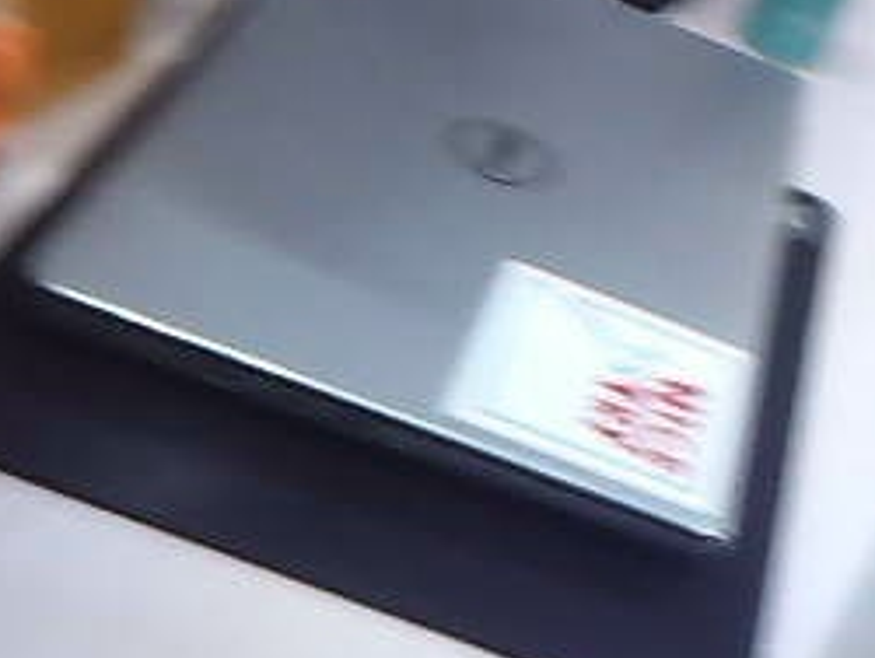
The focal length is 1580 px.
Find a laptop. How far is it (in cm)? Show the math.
Location: (460, 204)
Opposite edges: (168, 92), (769, 323)
Apparent span = √((769 − 168)² + (323 − 92)²) = 644 px
Actual span ≈ 22.8 cm
Depth = focal length × actual span / apparent span = 1580 × 22.8 / 644 = 55.9 cm
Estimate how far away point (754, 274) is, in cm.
59.8
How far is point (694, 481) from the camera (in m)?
0.502
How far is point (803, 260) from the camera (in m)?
0.655
